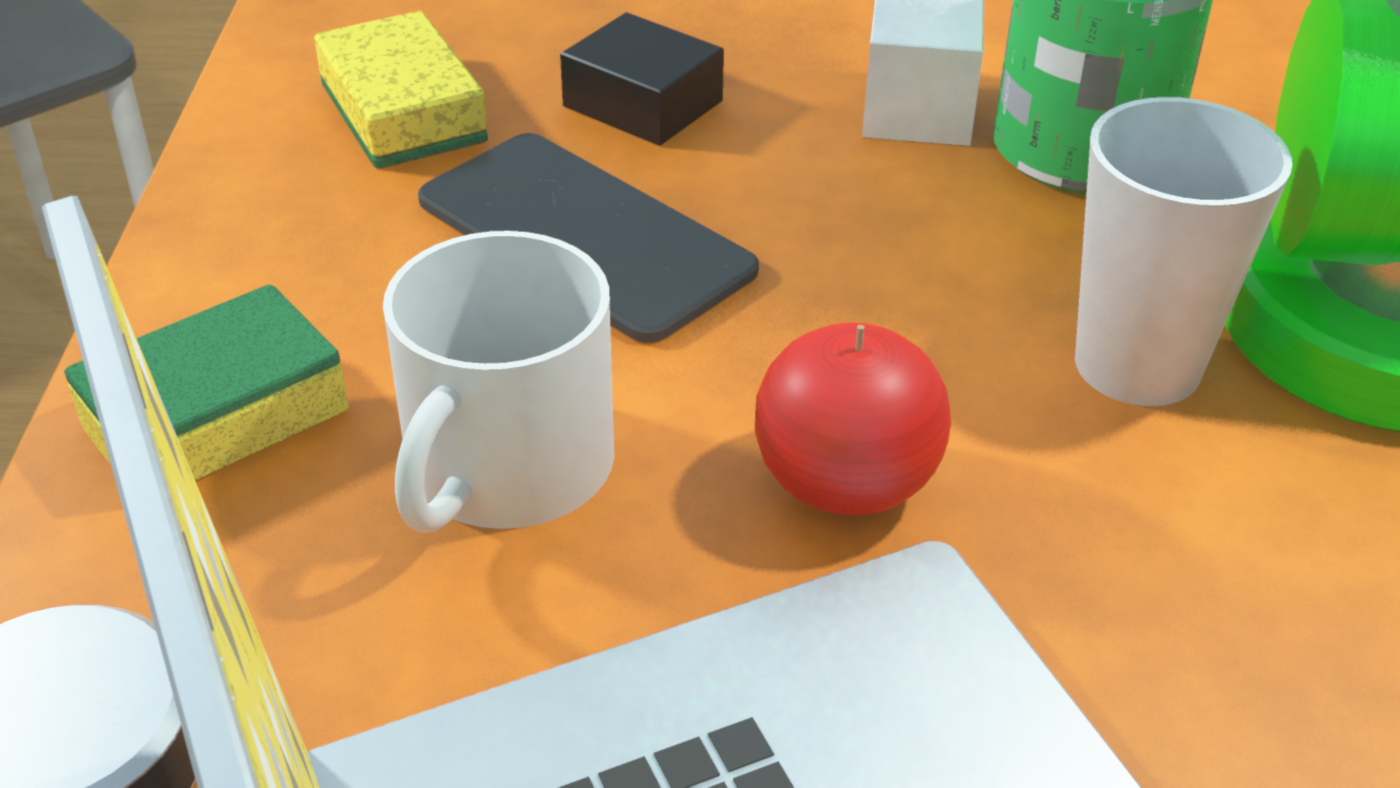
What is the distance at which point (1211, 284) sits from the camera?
0.624m

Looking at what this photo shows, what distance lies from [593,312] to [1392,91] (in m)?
0.303

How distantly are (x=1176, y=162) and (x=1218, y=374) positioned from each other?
0.302 ft

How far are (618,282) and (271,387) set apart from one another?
0.530 ft

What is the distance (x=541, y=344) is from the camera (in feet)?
2.152

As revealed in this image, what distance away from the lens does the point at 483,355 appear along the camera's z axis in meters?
0.659

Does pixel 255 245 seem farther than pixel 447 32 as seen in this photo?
No

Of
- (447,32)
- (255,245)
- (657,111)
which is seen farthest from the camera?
(447,32)

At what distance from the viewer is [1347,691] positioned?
0.562 m

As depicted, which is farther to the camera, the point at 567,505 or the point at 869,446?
the point at 567,505

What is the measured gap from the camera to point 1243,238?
61.1 cm

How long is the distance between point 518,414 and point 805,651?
5.10 inches

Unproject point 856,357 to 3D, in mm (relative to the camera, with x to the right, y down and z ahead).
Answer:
(56, -13, 588)

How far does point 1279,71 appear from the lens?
876 mm

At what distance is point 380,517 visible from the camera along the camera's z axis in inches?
24.38

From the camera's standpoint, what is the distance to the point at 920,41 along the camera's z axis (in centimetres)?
78.7

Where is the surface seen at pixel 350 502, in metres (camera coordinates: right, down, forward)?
(-0.133, 0.041, 0.625)

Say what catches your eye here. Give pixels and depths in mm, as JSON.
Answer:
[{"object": "phone", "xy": [602, 221], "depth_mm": 751}, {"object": "box", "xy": [642, 77], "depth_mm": 802}]
